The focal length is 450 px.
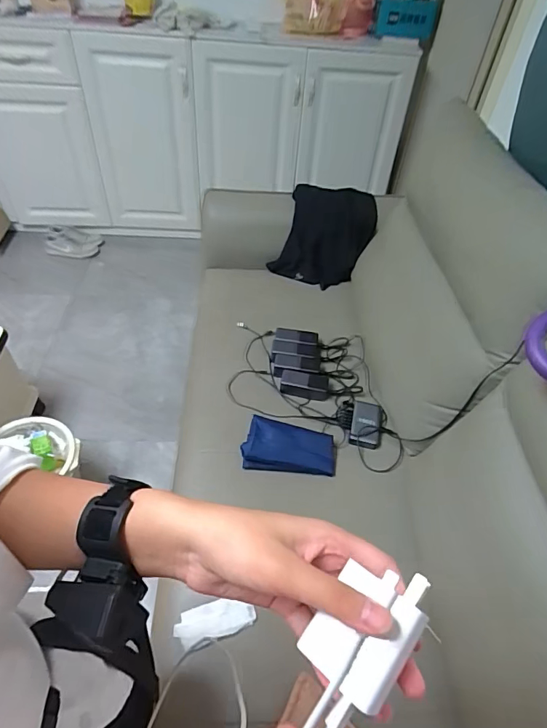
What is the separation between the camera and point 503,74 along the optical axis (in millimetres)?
1507

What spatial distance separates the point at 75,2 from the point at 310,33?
43.85 inches

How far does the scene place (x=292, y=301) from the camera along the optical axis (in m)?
1.618

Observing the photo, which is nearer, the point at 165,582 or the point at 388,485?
the point at 165,582

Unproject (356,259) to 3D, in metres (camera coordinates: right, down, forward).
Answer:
(0.291, -0.371, 1.571)

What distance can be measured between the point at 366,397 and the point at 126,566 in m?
1.036

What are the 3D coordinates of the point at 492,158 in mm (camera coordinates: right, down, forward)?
(611, -573, 1241)

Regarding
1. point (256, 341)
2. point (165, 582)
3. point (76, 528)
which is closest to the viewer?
point (76, 528)

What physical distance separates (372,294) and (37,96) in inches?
73.59

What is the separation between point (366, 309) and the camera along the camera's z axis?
5.106ft

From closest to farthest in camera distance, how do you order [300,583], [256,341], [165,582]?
[300,583]
[165,582]
[256,341]

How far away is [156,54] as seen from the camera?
185.2 centimetres

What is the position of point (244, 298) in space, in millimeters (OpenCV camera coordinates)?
(-105, -240, 1626)

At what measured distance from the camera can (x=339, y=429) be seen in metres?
1.194

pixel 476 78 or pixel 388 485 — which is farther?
pixel 476 78

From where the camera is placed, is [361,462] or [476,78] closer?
[361,462]

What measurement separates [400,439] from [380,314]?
1.682ft

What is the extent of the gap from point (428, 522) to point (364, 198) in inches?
41.04

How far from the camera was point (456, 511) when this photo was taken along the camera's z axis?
1.001 meters

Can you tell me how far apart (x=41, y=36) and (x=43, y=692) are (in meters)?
2.486

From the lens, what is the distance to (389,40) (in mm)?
1787

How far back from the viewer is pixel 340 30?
6.062ft

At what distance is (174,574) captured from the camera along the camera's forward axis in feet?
0.962
